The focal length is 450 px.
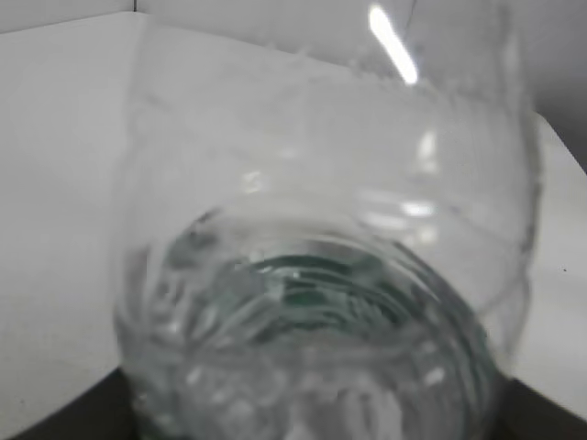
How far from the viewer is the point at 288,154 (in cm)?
34.3

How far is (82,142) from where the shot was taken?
11.69 inches

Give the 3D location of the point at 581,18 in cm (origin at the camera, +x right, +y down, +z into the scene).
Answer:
(35.1, -22.7, 55.2)

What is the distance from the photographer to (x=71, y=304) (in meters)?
0.183

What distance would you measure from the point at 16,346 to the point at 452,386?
15.0cm

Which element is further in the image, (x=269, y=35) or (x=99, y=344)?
(x=269, y=35)

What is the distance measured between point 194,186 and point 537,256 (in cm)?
22.2

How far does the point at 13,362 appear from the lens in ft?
0.512

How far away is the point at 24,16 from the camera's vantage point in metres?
0.487

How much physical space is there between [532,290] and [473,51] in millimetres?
420

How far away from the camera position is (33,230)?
216 mm

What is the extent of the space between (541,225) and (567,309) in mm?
92

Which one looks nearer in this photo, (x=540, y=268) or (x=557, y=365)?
(x=557, y=365)

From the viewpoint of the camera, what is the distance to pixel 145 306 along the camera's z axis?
194mm

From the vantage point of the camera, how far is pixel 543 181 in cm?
39.3

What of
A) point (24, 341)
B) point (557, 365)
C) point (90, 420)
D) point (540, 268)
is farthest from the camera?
point (540, 268)

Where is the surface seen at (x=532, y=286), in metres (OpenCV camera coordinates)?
(0.135, 0.046, 0.257)
